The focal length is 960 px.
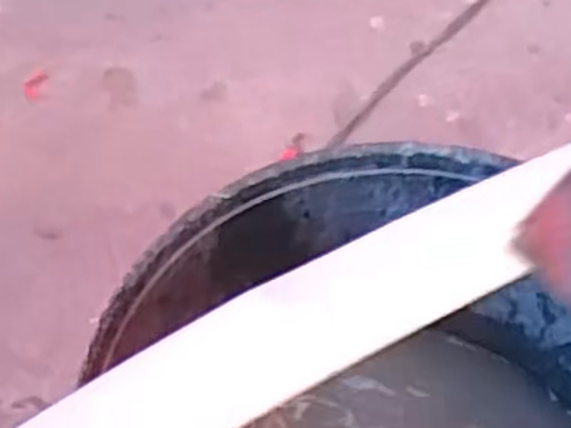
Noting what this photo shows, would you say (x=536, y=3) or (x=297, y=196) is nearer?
(x=297, y=196)

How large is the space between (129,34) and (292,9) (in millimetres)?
163

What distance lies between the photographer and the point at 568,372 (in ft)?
1.849

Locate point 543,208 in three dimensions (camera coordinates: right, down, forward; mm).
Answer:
(106, -2, 408)

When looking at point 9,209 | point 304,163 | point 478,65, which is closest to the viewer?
point 304,163

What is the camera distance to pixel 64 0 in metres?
1.001

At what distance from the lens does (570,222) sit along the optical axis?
1.318ft

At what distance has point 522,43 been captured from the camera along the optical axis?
0.948m

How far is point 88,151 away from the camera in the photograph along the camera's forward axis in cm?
87.4

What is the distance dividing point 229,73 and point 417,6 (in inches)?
7.94

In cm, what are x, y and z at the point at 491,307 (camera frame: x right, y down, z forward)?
(12.3, 5.6, 58.6)

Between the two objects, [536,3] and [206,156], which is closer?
[206,156]

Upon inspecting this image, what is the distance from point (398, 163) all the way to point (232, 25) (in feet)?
1.638

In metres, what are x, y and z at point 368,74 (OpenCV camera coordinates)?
(0.077, -0.131, 0.927)

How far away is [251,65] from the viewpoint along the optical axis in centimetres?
92.5

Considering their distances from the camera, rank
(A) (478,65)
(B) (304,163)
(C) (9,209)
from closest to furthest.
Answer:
1. (B) (304,163)
2. (C) (9,209)
3. (A) (478,65)

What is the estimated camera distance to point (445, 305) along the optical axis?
38.8cm

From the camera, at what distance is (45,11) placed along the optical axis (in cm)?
98.8

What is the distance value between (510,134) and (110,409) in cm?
59.9

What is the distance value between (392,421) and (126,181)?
1.236 feet

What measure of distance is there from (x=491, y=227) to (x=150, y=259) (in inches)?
6.21

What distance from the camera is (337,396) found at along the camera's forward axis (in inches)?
23.11
